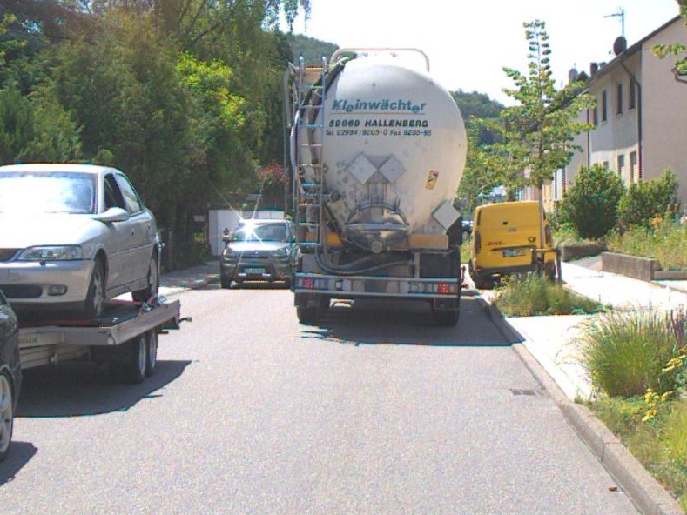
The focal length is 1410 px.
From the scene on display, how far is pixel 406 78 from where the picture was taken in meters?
19.3

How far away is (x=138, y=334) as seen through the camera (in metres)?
12.8

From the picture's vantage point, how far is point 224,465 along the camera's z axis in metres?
8.95

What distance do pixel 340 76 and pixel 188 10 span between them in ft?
109

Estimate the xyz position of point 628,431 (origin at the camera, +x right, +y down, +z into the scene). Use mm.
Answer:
(2017, 1178, 9996)

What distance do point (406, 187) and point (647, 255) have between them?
609 inches

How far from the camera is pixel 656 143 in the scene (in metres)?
50.1

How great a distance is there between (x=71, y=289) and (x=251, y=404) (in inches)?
72.1

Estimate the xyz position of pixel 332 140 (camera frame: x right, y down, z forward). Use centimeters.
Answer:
(-15, -153, 1920)

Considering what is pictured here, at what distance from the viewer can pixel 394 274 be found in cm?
1964

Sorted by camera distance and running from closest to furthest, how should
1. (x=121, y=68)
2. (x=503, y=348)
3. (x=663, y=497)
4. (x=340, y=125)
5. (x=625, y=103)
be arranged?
(x=663, y=497)
(x=503, y=348)
(x=340, y=125)
(x=121, y=68)
(x=625, y=103)

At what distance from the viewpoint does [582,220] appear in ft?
170

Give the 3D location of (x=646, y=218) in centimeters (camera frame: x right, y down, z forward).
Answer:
(835, -103, 3880)

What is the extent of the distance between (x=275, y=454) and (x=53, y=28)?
3567 cm

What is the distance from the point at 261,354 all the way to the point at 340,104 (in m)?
4.21

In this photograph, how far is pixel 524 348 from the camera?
694 inches

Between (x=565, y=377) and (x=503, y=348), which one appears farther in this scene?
(x=503, y=348)

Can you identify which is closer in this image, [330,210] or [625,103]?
[330,210]

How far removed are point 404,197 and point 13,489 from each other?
37.8 feet

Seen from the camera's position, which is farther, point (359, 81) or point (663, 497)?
point (359, 81)

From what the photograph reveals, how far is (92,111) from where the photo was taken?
34886 millimetres

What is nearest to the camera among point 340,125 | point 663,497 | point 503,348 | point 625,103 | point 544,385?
point 663,497

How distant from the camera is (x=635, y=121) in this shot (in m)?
51.6
